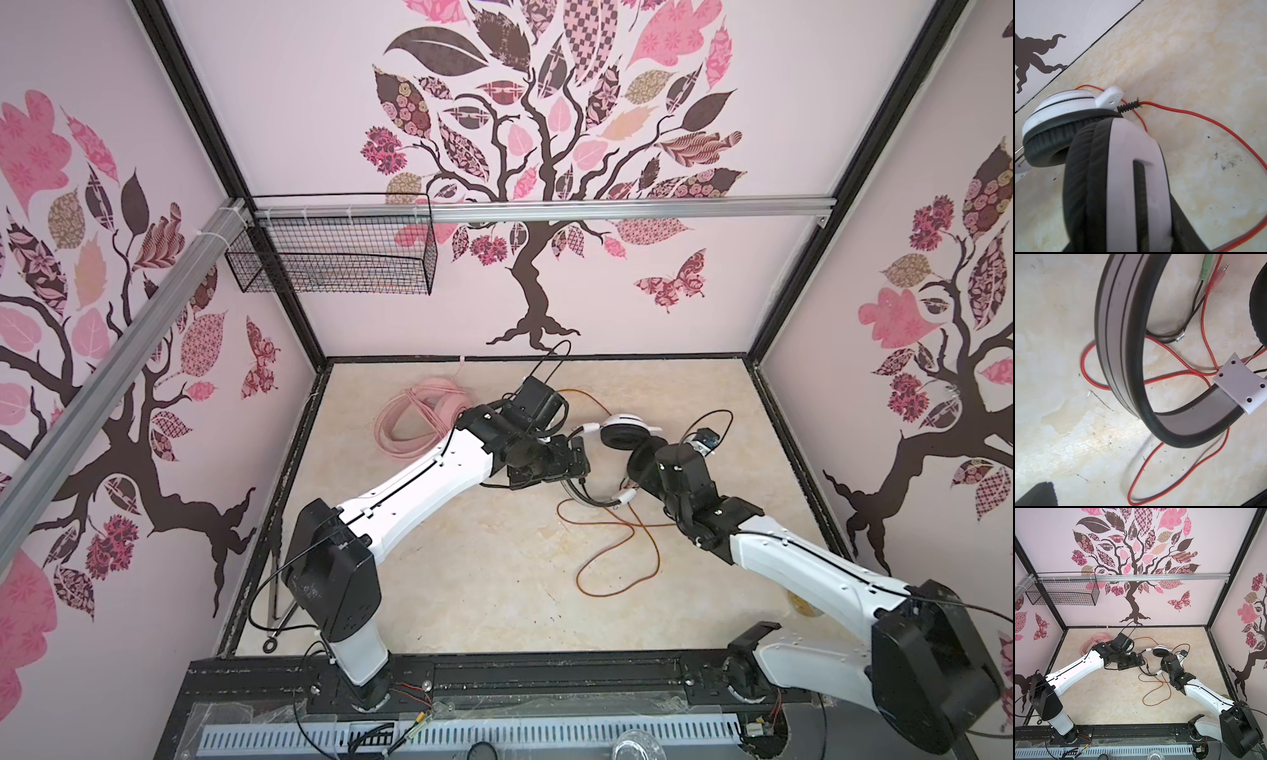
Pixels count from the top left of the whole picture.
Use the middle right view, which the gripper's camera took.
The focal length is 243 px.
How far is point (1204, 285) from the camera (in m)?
0.302
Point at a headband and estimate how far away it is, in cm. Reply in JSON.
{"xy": [1117, 310], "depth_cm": 11.5}
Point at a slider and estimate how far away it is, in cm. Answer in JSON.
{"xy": [1244, 387], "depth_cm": 20.7}
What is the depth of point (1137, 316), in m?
0.105
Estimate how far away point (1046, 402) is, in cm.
23.2
